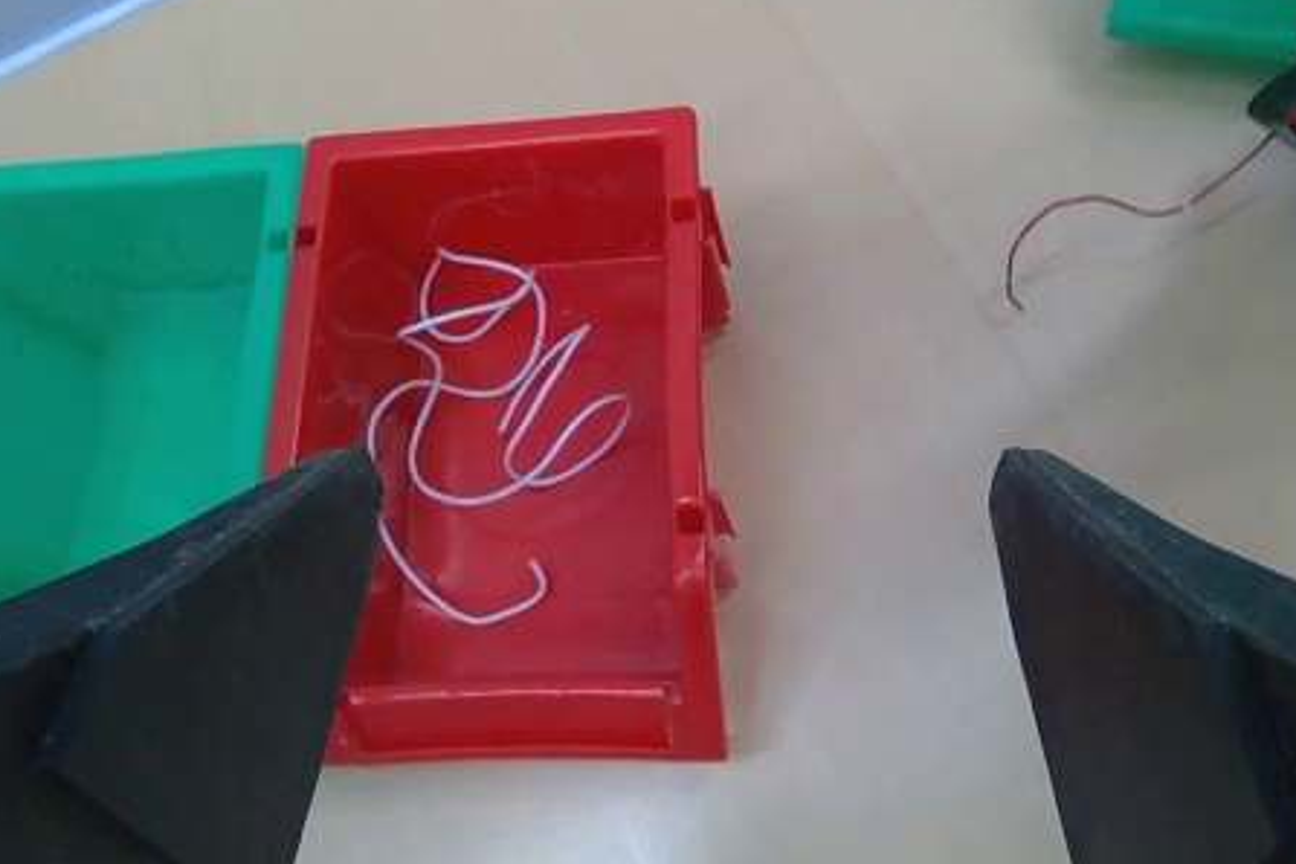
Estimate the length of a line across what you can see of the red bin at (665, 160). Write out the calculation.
Real size ≈ 18.0 cm
Edges: (493, 123), (507, 758)
Apparent size = √((507 − 493)² + (758 − 123)²) = 635 px
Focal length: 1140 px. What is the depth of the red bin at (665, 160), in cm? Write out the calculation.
Distance from the camera = focal length × real size ÷ apparent size = 1140 × 18.0 ÷ 635 = 32.3 cm
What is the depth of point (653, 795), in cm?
33.6
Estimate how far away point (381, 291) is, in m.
0.362
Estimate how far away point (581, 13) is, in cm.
44.8
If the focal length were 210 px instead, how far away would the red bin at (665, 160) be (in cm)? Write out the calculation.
Distance from the camera = focal length × real size ÷ apparent size = 210 × 18.0 ÷ 635 = 6.0 cm
